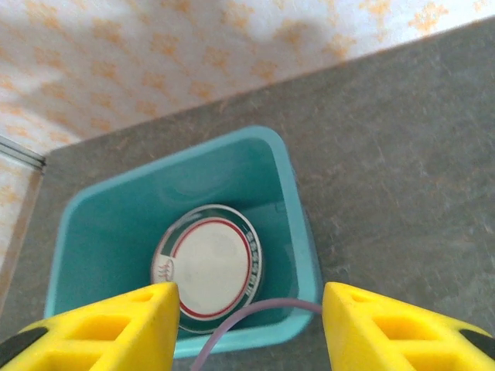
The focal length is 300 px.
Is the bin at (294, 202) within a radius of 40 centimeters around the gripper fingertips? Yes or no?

yes

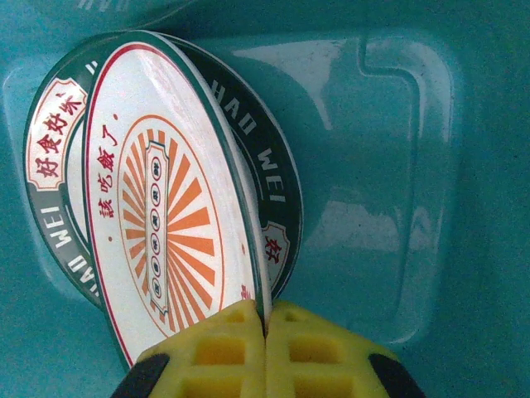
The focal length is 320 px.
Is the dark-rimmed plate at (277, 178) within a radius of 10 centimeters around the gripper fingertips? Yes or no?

yes

